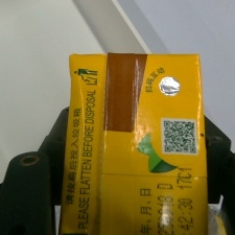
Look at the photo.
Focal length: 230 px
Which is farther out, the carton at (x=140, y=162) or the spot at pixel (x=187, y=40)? spot at pixel (x=187, y=40)
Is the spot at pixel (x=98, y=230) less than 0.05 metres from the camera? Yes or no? no
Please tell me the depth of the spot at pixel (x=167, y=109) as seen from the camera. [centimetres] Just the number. 7.6
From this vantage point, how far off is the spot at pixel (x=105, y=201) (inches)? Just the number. 2.8
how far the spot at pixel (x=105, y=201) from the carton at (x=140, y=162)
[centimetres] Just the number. 1.6
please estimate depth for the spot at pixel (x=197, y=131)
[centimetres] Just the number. 7.4
